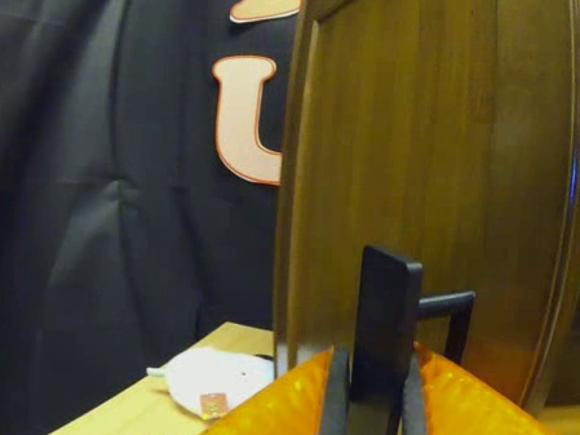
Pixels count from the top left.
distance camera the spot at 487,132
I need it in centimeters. 14.3 cm.
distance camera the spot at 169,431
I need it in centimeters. 51.4 cm.
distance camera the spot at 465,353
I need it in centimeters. 15.3 cm.
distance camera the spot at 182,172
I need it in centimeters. 107.6 cm.
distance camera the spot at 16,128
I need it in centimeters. 71.7 cm.
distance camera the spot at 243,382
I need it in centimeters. 56.9 cm.
